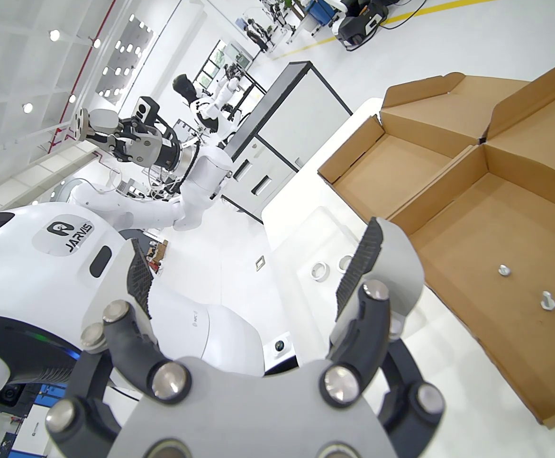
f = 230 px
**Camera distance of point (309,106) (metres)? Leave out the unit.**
1.018

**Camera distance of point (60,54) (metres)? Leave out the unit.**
3.445

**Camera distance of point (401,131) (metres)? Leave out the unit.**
0.578

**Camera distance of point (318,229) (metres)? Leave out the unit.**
0.660

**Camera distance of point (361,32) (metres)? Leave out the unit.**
2.972

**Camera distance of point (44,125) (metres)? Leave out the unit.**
4.080

